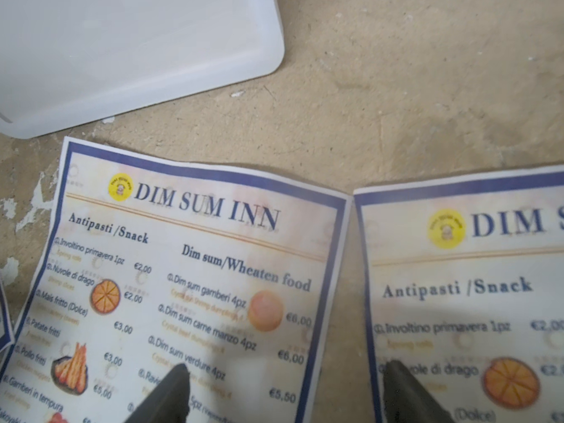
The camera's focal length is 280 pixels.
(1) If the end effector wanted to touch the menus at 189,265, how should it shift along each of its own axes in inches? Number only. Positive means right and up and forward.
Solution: -1.7, +0.6, +1.6
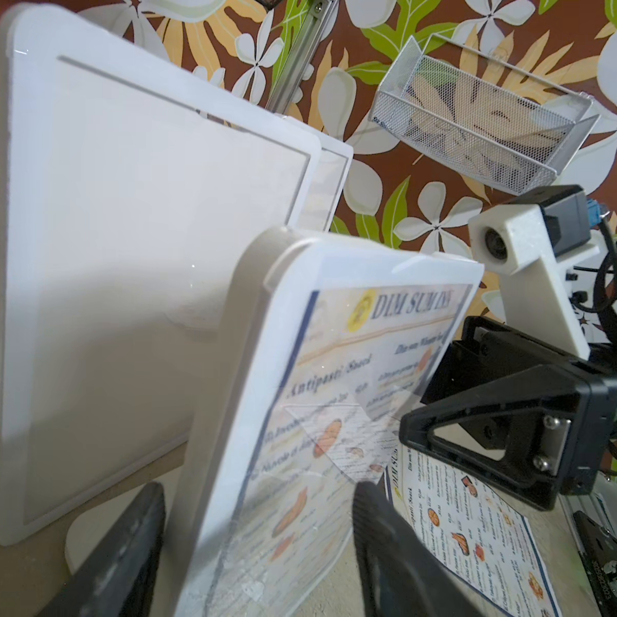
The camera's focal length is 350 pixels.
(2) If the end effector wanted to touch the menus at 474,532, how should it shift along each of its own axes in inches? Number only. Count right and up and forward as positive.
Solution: +8.5, -10.5, +6.1
